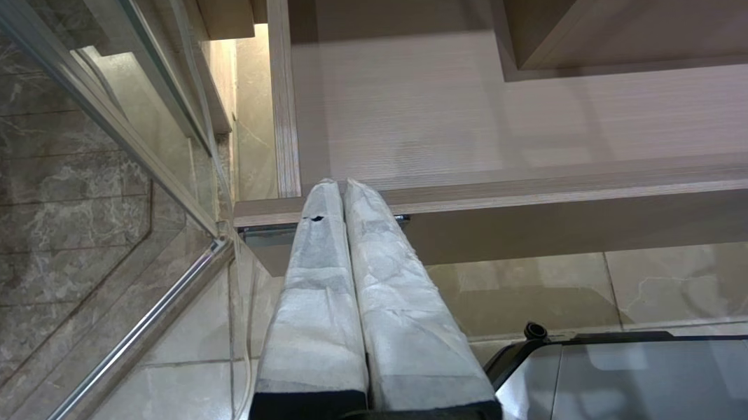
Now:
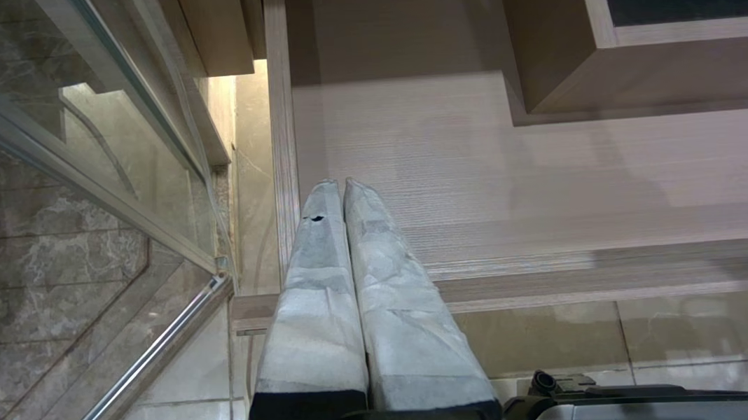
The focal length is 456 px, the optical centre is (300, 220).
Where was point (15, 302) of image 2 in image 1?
[20, 266]
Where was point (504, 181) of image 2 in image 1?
[495, 133]
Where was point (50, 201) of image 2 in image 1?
[55, 170]
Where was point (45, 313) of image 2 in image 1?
[50, 276]
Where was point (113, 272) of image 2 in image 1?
[116, 237]
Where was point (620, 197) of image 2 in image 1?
[608, 149]
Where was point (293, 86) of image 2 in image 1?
[292, 44]
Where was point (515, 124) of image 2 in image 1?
[506, 79]
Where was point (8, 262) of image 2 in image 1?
[13, 228]
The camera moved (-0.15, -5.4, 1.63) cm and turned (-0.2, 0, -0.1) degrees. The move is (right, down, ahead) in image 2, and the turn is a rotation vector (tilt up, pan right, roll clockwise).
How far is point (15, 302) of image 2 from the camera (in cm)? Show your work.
In image 1: (20, 266)
Lens distortion: small
Corrected for the turn = (20, 266) rotated by (0.2, 0, 0.1) degrees = (20, 264)
Disparity in y = 264 − 302 = -38 px
Pixels from centre = 264 − 220 = 44 px
Depth = (focal length × move down − pixels from centre × move ahead) / disparity = (456 × (-5.4) − 44 × 1.63) / (-38) = (-2462.4 − 71.72) / (-38) = -2534.12 / (-38) = 66.7 cm
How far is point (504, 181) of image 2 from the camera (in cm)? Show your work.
In image 1: (495, 133)
Lens distortion: small
Corrected for the turn = (495, 133) rotated by (0.2, 0, 0.1) degrees = (495, 132)
Disparity in y = 132 − 181 = -49 px
Pixels from centre = 132 − 220 = -88 px
Depth = (focal length × move down − pixels from centre × move ahead) / disparity = (456 × (-5.4) − (-88) × 1.63) / (-49) = (-2462.4 − (-143.44)) / (-49) = -2318.96 / (-49) = 47.3 cm
